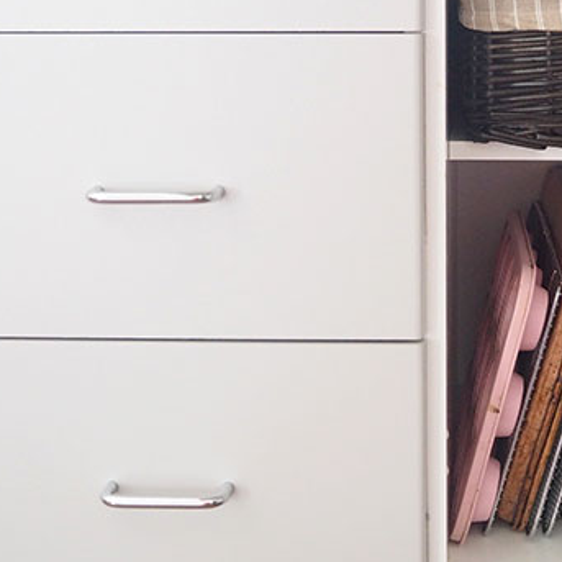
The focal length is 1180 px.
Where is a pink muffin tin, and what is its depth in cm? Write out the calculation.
Location: (495, 377)
Edges: (459, 541), (518, 217)
Span in pixels = √((518 − 459)² + (541 − 217)²) = 329 px
Actual span ≈ 29.1 cm
Depth = focal length × actual span ÷ span in pixels = 1180 × 29.1 ÷ 329 = 104.4 cm
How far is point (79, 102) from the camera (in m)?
0.930
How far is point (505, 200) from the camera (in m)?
1.315
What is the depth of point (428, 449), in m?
0.974
